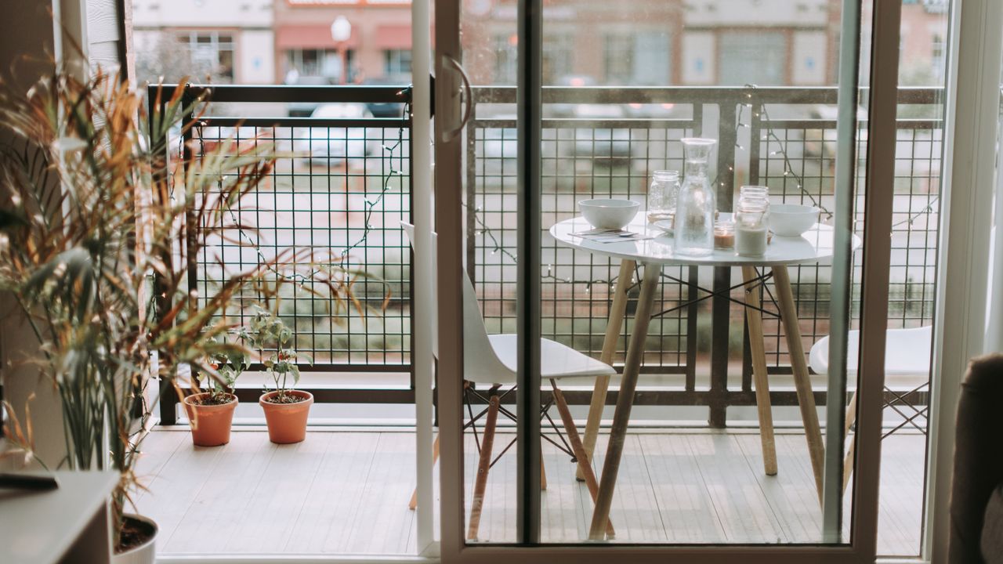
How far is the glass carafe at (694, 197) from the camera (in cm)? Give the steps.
Endpoints: (700, 137), (693, 256)
Real size ~ 27.5 cm
Size in pixels = sqrt((700 - 693)**2 + (256 - 137)**2) = 119 px
Focal length ~ 990 px
Depth = focal length * real size / size in pixels = 990 * 27.5 / 119 = 228.8 cm
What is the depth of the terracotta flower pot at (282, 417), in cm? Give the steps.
Endpoints: (258, 401), (313, 401)
Real size ~ 19.3 cm
Size in pixels = 313 - 258 = 55 px
Depth = focal length * real size / size in pixels = 990 * 19.3 / 55 = 347.4 cm
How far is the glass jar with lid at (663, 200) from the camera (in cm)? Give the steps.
Endpoints: (661, 170), (655, 223)
Real size ~ 12.4 cm
Size in pixels = sqrt((661 - 655)**2 + (223 - 170)**2) = 53 px
Depth = focal length * real size / size in pixels = 990 * 12.4 / 53 = 231.6 cm
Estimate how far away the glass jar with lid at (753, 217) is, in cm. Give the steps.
Endpoints: (752, 186), (751, 256)
Real size ~ 16.5 cm
Size in pixels = sqrt((752 - 751)**2 + (256 - 186)**2) = 70 px
Depth = focal length * real size / size in pixels = 990 * 16.5 / 70 = 233.4 cm
